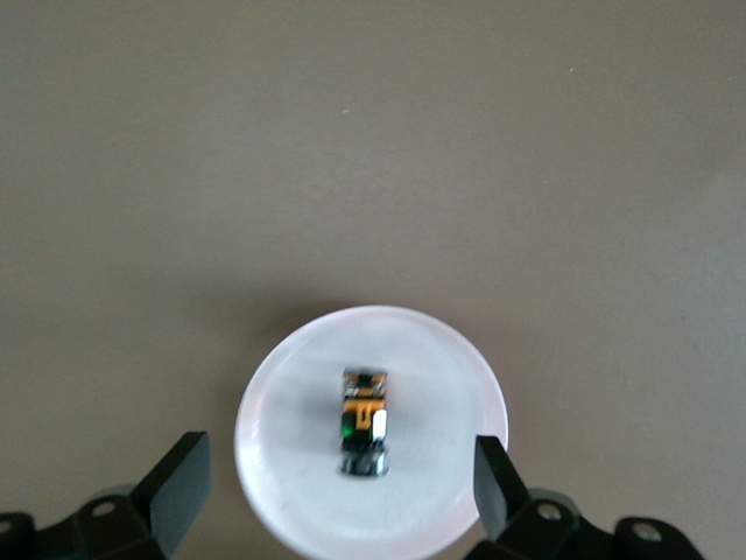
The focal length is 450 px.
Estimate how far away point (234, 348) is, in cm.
31.2
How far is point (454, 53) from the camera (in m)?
0.30
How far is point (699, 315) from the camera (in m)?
0.33
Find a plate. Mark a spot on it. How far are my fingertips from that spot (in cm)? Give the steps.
Where the fingertips would meet: pixel (346, 446), depth ~ 16.4 cm
Plate: pixel (405, 513), depth ~ 32.4 cm
Ahead = object depth - fingertip depth = 32.4 - 16.4 = 16.0 cm
Right of the fingertips ~ 3.2 cm
Down from the fingertips ~ 10.8 cm
Total distance = sqrt(ahead**2 + right**2 + down**2) = sqrt(16.0**2 + 3.2**2 + 10.8**2) = 19.6 cm
